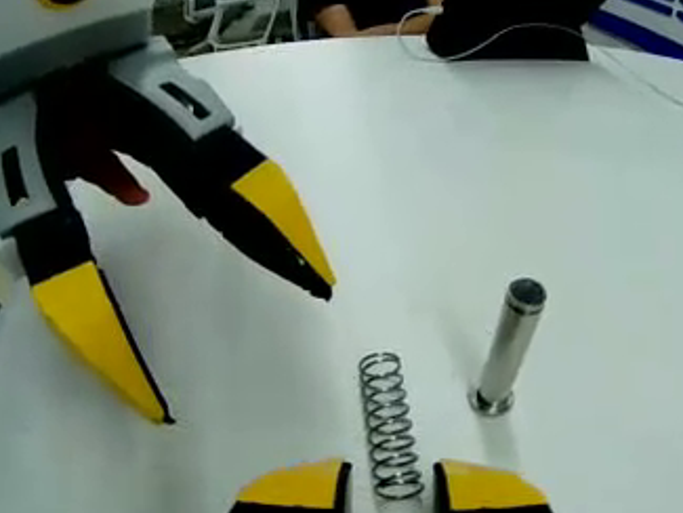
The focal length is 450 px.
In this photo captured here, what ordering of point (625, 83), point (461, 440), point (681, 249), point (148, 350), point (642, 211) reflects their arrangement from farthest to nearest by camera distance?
point (625, 83), point (642, 211), point (681, 249), point (148, 350), point (461, 440)

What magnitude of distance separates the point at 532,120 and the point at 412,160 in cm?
13.1

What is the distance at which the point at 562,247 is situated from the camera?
21.2cm

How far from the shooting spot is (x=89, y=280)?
10.6cm

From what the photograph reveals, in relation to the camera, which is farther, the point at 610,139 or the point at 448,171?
the point at 610,139

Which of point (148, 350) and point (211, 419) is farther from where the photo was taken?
point (148, 350)

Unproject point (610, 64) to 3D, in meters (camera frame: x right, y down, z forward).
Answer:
(0.369, -0.273, 0.495)

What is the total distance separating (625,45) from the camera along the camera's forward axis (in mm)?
2368

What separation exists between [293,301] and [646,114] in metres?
0.403

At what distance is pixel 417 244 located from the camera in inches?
8.66

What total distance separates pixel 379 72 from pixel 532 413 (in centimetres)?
38.5

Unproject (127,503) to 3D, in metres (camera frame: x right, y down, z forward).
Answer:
(-0.078, 0.085, 0.125)

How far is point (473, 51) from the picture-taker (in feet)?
1.530

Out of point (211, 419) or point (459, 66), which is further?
point (459, 66)

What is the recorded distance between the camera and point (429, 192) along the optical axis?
25.6 centimetres

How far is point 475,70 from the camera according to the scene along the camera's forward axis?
0.442 meters

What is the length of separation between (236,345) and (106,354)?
8.0 cm

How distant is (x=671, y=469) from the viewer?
0.114 metres

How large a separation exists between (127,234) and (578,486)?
0.841ft

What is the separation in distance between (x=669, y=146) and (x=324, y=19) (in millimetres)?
836

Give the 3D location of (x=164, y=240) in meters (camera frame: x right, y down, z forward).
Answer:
(-0.099, -0.009, 0.235)

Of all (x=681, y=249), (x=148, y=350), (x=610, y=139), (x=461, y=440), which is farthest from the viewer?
(x=610, y=139)

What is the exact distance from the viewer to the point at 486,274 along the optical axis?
0.201 m
